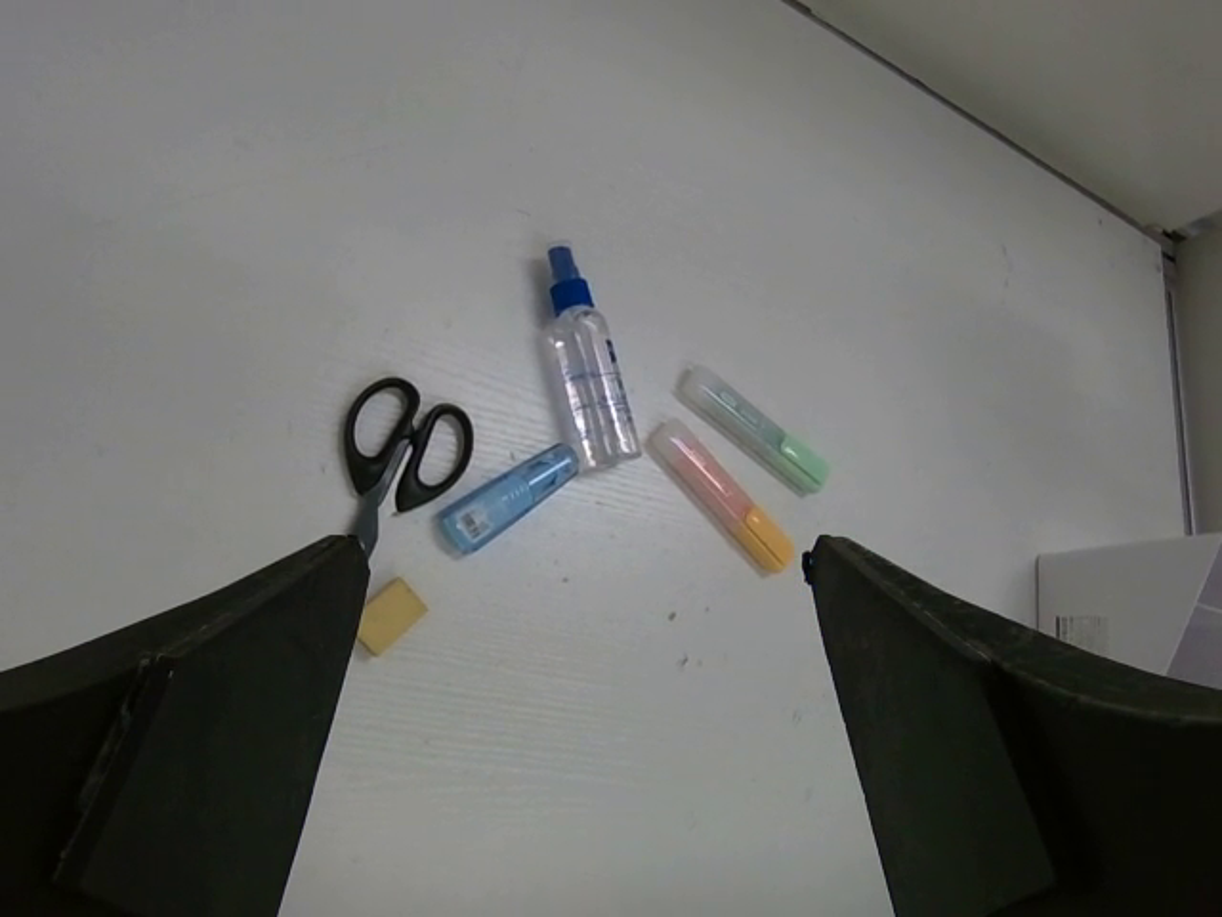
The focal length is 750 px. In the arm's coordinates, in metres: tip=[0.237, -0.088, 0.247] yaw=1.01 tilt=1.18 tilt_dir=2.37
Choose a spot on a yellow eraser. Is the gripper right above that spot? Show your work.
Yellow eraser: at (396, 606)
Going straight down, the gripper lands at: (382, 610)
Gap right in the picture ≈ 0.007 m
Gap up in the picture ≈ 0.002 m
Picture right, in the arm's axes = (cos(yaw), sin(yaw)) = (cos(1.01), sin(1.01)) = (0.532, 0.847)
Picture up, in the arm's axes = (-sin(yaw), cos(yaw)) = (-0.847, 0.532)
Move = gap right × picture right + gap up × picture up = 0.007 × (0.532, 0.847) + 0.002 × (-0.847, 0.532) = (0.002, 0.007) m
Goal = tip + move = (0.237, -0.088) + (0.002, 0.007) = (0.239, -0.081) m
Length of the move = √(0.002² + 0.007²) = 0.007 m
Lined up (within 0.02 m)? 0.007 < 0.02, so yes
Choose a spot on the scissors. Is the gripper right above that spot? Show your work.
Scissors: at (371, 472)
Going straight down, the gripper lands at: (382, 610)
Gap right in the picture ≈ -0.009 m
Gap up in the picture ≈ 0.067 m
Picture right, in the arm's axes = (cos(yaw), sin(yaw)) = (cos(1.01), sin(1.01)) = (0.532, 0.847)
Picture up, in the arm's axes = (-sin(yaw), cos(yaw)) = (-0.847, 0.532)
Move = gap right × picture right + gap up × picture up = -0.009 × (0.532, 0.847) + 0.067 × (-0.847, 0.532) = (-0.062, 0.028) m
Goal = tip + move = (0.237, -0.088) + (-0.062, 0.028) = (0.175, -0.060) m
Length of the move = √((-0.062)² + 0.028²) = 0.068 m
Lined up (within 0.02 m)? 0.068 ≥ 0.02, so no
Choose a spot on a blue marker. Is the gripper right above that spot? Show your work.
Blue marker: at (510, 495)
Going straight down, the gripper lands at: (382, 610)
Gap right in the picture ≈ 0.061 m
Gap up in the picture ≈ 0.059 m
Picture right, in the arm's axes = (cos(yaw), sin(yaw)) = (cos(1.01), sin(1.01)) = (0.532, 0.847)
Picture up, in the arm's axes = (-sin(yaw), cos(yaw)) = (-0.847, 0.532)
Move = gap right × picture right + gap up × picture up = 0.061 × (0.532, 0.847) + 0.059 × (-0.847, 0.532) = (-0.018, 0.083) m
Goal = tip + move = (0.237, -0.088) + (-0.018, 0.083) = (0.219, -0.005) m
Length of the move = √((-0.018)² + 0.083²) = 0.085 m
Lined up (within 0.02 m)? 0.085 ≥ 0.02, so no
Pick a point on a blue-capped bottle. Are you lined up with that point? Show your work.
Blue-capped bottle: at (583, 367)
Going straight down, the gripper lands at: (382, 610)
Gap right in the picture ≈ 0.096 m
Gap up in the picture ≈ 0.132 m
Picture right, in the arm's axes = (cos(yaw), sin(yaw)) = (cos(1.01), sin(1.01)) = (0.532, 0.847)
Picture up, in the arm's axes = (-sin(yaw), cos(yaw)) = (-0.847, 0.532)
Move = gap right × picture right + gap up × picture up = 0.096 × (0.532, 0.847) + 0.132 × (-0.847, 0.532) = (-0.061, 0.152) m
Goal = tip + move = (0.237, -0.088) + (-0.061, 0.152) = (0.176, 0.064) m
Length of the move = √((-0.061)² + 0.152²) = 0.164 m
Lined up (within 0.02 m)? 0.164 ≥ 0.02, so no
